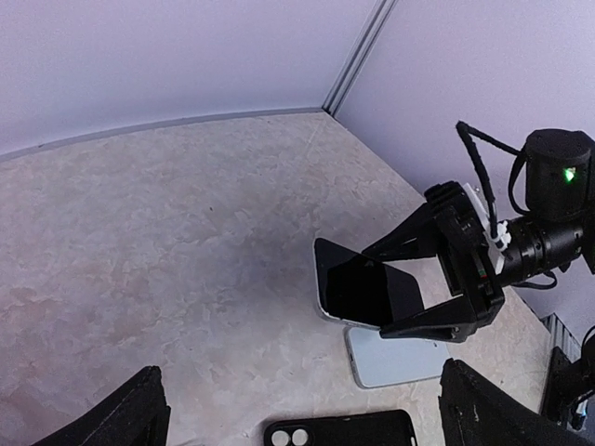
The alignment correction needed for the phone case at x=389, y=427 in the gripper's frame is 8.7 centimetres right and 20.9 centimetres down.
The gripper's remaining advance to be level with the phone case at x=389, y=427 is 9.1 centimetres.
